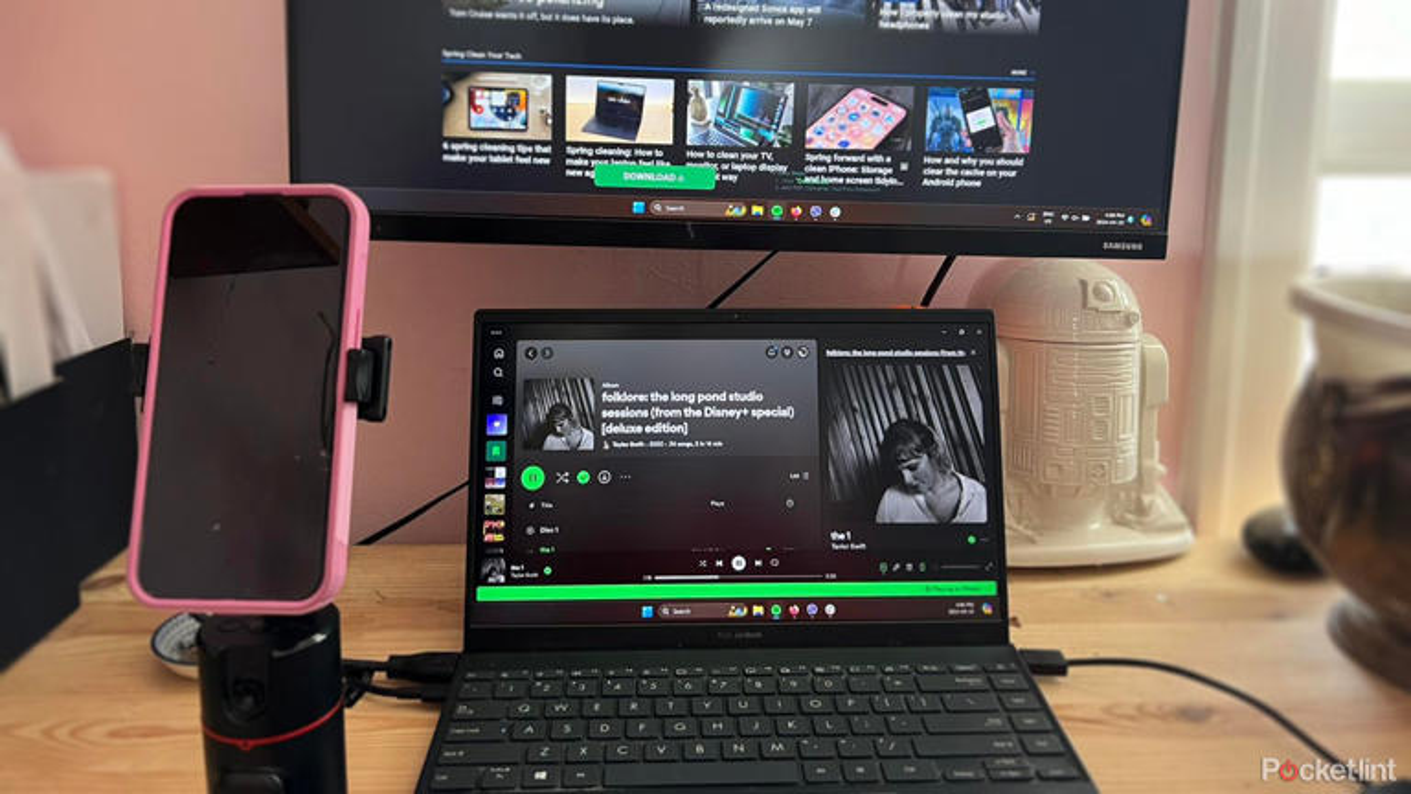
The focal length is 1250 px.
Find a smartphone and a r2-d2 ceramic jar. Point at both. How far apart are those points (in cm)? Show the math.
Smartphone: at (248, 403), depth ~ 46.5 cm
R2-d2 ceramic jar: at (1081, 421), depth ~ 71.0 cm
Gap across the image ~ 38.3 cm
Depth gap = 71.0 - 46.5 = 24.5 cm
Straight-line distance = sqrt(gap across the image**2 + depth gap**2) = sqrt(38.3**2 + 24.5**2) = 45.5 cm
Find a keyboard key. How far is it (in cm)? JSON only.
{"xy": [702, 774], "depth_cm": 55.1}
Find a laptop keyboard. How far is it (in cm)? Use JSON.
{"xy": [750, 725], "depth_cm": 58.4}
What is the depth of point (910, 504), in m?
0.683
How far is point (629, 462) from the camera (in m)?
0.680
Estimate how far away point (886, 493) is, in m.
0.683
